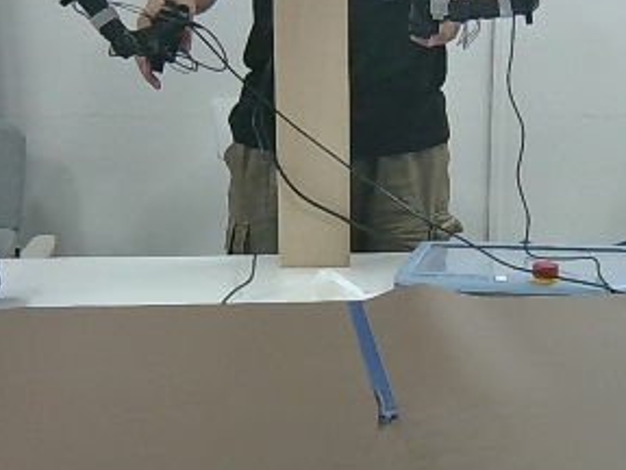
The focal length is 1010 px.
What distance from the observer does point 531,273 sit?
113.2cm

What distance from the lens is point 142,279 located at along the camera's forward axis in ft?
4.23

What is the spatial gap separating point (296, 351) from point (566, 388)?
0.551 feet

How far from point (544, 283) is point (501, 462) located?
2.200 feet

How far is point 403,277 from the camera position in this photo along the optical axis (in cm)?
116.7

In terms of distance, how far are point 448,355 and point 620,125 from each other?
2231 millimetres

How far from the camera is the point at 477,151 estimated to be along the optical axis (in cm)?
266.3

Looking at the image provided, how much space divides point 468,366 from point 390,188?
113.7 cm

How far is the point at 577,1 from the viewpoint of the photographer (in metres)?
2.61

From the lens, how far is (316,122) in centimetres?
132.8

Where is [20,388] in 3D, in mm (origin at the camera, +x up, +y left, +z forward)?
(-83, 157, 560)

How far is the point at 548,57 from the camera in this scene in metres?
2.63

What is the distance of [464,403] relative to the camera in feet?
1.71

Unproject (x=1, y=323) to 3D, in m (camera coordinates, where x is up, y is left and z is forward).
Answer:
(-0.059, 0.207, 0.697)

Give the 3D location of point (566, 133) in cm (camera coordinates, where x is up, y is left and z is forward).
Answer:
(27.2, -67.9, 267.3)

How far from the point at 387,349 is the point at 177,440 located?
0.18 meters

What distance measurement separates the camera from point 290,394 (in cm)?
54.2
